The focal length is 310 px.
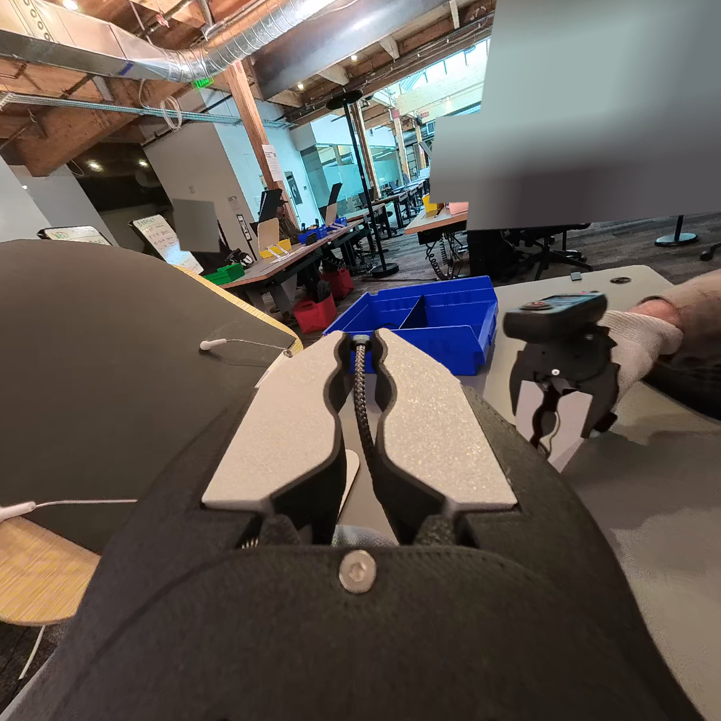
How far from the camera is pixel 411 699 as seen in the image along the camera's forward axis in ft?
0.123

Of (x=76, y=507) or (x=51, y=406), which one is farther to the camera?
(x=51, y=406)

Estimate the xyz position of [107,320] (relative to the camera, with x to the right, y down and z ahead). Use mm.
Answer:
(-255, -41, 307)

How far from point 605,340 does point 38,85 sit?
6062mm

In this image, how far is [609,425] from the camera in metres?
0.293

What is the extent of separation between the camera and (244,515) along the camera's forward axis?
6.1 centimetres

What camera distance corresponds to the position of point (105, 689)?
0.038 metres

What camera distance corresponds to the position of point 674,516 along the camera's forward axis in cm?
26.9

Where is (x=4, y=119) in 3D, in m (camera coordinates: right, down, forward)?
(-5.084, -3.450, 4.345)

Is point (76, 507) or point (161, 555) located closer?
point (161, 555)

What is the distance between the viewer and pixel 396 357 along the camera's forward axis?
4.21 inches

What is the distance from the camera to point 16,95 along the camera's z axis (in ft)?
10.273

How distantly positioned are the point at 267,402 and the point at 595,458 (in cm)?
38.7

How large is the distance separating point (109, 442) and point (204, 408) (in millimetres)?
71

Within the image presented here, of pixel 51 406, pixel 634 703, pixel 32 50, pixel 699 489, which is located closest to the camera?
pixel 634 703

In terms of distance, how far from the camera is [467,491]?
0.065 metres

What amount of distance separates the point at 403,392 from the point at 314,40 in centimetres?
502.3

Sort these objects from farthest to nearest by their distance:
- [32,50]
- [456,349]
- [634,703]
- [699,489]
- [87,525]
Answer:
[32,50]
[456,349]
[699,489]
[87,525]
[634,703]

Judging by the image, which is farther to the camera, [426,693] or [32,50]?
[32,50]

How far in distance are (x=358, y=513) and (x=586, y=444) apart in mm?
276

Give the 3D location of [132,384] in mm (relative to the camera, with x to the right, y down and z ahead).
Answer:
(-200, 21, 268)

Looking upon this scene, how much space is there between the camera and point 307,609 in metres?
0.045

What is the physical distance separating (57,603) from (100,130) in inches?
268.29
